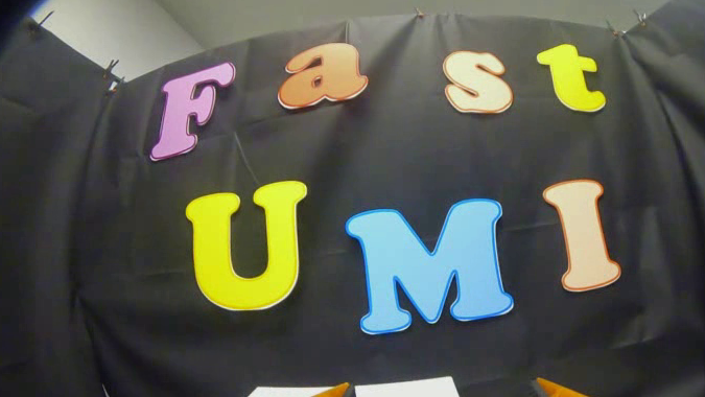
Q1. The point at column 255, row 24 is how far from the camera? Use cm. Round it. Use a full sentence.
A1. The point at column 255, row 24 sits 186 centimetres from the camera.

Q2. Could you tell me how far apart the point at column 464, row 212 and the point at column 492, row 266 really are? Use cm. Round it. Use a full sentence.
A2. As the crow flies, the point at column 464, row 212 to the point at column 492, row 266 is 15 centimetres.

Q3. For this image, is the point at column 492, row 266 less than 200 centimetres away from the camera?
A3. Yes

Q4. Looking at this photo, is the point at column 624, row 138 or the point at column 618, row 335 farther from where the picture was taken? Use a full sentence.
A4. In terms of distance to the camera, between the point at column 624, row 138 and the point at column 618, row 335 the larger belongs to the point at column 624, row 138.

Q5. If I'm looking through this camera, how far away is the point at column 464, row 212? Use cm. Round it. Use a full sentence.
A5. The camera is separated from the point at column 464, row 212 by 72 centimetres.

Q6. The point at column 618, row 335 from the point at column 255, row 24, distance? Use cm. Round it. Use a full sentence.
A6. distance from the point at column 618, row 335 to the point at column 255, row 24 is roughly 251 centimetres

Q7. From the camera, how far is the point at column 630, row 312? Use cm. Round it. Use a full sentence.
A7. The point at column 630, row 312 is at a depth of 58 centimetres.

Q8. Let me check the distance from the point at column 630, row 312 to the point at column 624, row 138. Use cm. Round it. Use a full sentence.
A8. From the point at column 630, row 312 to the point at column 624, row 138 it is 57 centimetres.

